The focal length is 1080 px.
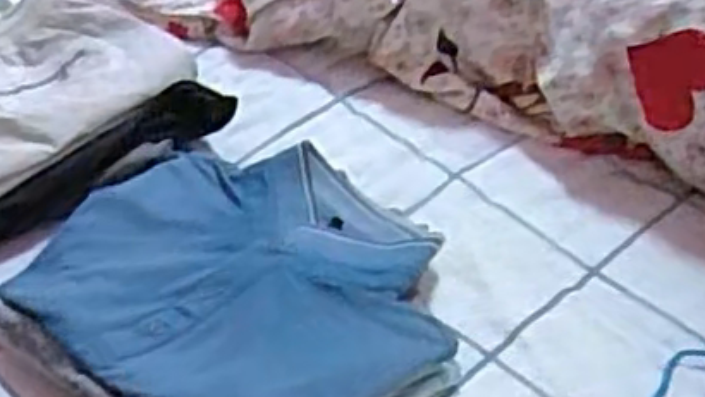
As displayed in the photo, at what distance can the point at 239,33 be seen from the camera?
1139mm

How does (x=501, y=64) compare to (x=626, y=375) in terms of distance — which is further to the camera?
(x=501, y=64)

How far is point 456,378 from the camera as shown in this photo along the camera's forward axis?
808mm

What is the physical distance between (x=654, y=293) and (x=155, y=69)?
1.600 ft

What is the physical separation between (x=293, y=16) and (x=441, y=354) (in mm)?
447

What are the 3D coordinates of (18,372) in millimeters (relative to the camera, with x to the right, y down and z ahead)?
(-258, 134, 821)

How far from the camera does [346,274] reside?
2.766 ft

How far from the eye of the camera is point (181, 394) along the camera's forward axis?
2.426 ft

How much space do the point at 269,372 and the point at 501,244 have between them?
0.861 feet

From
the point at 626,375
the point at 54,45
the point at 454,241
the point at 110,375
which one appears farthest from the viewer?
the point at 54,45

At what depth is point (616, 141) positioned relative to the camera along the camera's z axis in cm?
107.4

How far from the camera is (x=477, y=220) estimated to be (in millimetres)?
959

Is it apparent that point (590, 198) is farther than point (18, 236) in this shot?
Yes

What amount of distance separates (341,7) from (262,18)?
0.09 m

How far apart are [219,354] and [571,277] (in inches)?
12.21

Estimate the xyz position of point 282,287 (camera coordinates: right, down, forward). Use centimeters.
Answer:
(-5.4, 6.9, 83.1)

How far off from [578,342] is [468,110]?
0.31 meters

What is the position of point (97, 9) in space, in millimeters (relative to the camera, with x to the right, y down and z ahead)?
(-252, -187, 1055)

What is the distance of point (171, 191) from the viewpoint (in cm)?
92.0

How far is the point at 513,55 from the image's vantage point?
1066mm

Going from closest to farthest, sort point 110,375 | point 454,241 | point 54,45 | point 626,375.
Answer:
point 110,375, point 626,375, point 454,241, point 54,45

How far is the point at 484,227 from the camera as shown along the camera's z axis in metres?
0.95
